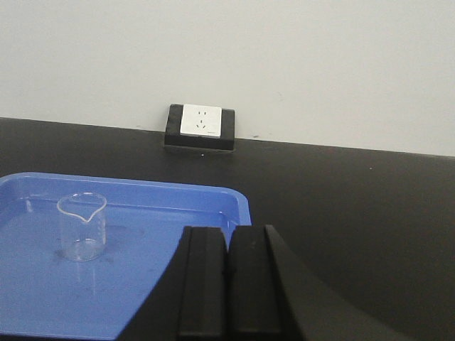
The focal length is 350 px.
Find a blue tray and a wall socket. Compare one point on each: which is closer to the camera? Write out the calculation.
Blue tray: at (128, 288), depth ≈ 35.9 cm
Wall socket: at (202, 121), depth ≈ 77.8 cm
Comparison: 35.9 < 77.8
Closer: blue tray
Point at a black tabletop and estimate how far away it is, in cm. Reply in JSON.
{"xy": [355, 214], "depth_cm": 55.6}
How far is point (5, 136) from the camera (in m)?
0.708
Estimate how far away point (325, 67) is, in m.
0.794
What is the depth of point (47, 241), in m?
0.414
